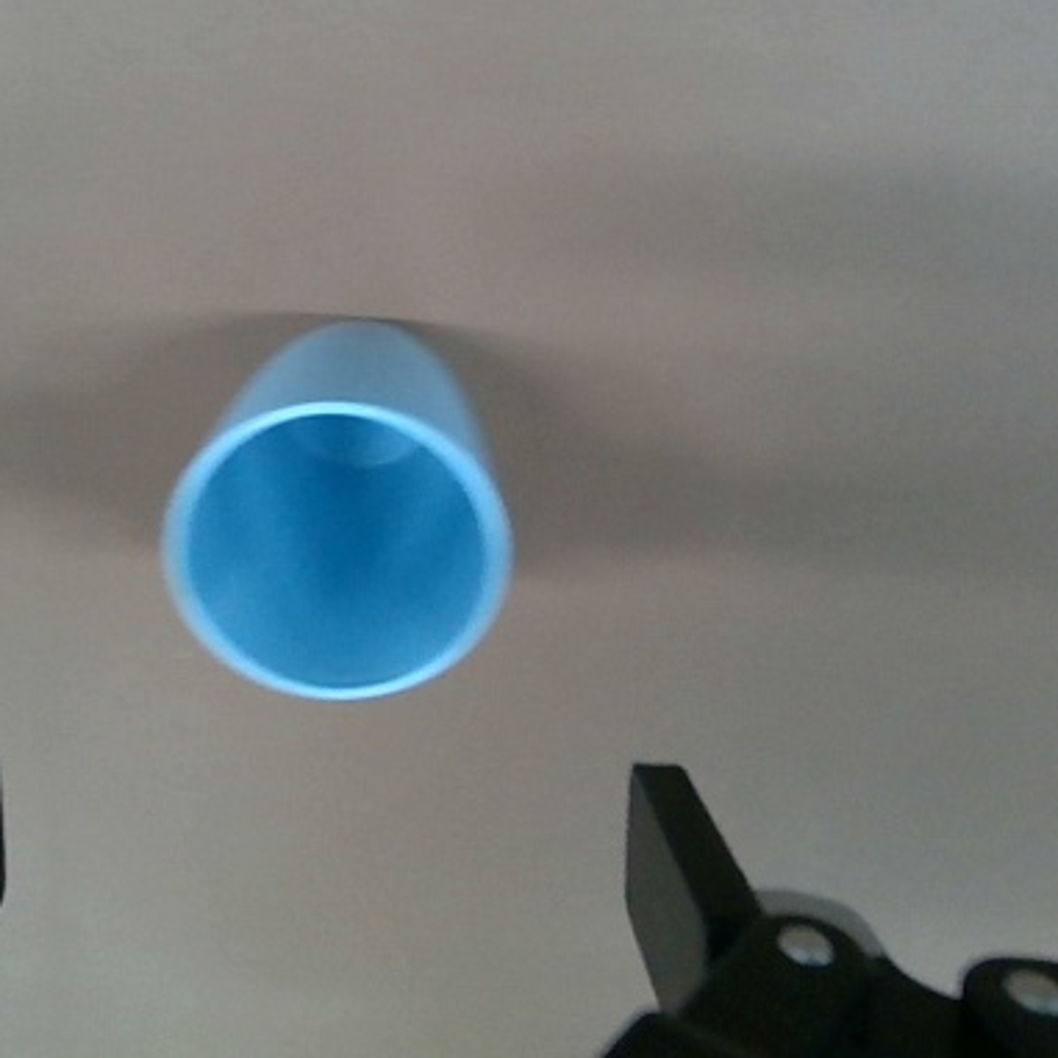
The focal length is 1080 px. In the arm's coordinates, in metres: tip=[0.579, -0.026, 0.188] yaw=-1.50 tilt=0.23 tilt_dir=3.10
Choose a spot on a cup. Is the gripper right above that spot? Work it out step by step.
Cup: at (362, 531)
Spot straight below the gripper: (370, 381)
Error right in the image ≈ -0.002 m
Error up in the image ≈ -0.037 m
Image right, in the arm's axes = (cos(yaw), sin(yaw)) = (cos(-1.50), sin(-1.50)) = (0.071, -0.997)
Image up, in the arm's axes = (-sin(yaw), cos(yaw)) = (0.997, 0.071)
Move = error right × image right + error up × image up = -0.002 × (0.071, -0.997) + (-0.037) × (0.997, 0.071) = (-0.037, -0.001) m
New position = tip + move = (0.579, -0.026) + (-0.037, -0.001) = (0.542, -0.027) m
Distance to move = √((-0.037)² + (-0.001)²) = 0.037 m
Lined up (within 0.02 m)? 0.037 ≥ 0.02, so no
